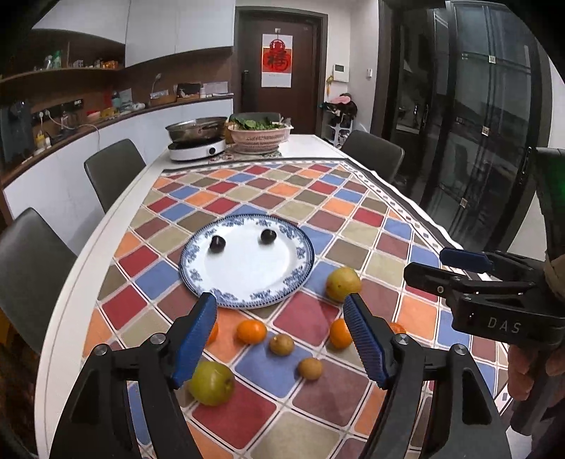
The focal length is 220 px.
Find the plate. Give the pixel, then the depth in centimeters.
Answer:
[247, 278], 31.6 centimeters

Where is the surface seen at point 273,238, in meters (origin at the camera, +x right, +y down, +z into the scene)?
(-0.011, -0.003, 0.373)

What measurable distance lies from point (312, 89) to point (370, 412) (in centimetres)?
267.9

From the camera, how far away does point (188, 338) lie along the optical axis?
7.8 centimetres

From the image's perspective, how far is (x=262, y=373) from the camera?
0.208 m

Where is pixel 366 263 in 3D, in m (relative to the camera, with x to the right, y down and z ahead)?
(0.147, 0.040, 0.350)

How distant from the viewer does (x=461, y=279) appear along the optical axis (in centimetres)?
9.6

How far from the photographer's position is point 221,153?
84.6 cm

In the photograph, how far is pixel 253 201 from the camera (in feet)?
1.660

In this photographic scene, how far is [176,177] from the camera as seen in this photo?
25.22 inches

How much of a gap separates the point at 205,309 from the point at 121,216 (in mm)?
526

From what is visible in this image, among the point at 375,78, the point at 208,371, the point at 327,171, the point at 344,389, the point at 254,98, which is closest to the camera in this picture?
the point at 208,371

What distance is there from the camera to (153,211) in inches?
18.51

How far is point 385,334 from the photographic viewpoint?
7.7cm

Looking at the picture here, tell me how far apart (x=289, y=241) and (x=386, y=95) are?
192.8 centimetres

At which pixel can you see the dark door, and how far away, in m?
(300, 105), 2.136 m

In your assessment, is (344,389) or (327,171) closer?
(344,389)

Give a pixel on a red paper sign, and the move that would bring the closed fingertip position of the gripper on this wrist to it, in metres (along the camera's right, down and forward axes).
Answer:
(277, 59), offset (-0.025, -1.981, 1.618)

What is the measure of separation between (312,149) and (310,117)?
1.700 m

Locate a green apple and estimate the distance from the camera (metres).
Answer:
(211,382), 0.160 metres

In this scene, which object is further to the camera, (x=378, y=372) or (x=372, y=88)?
(x=372, y=88)
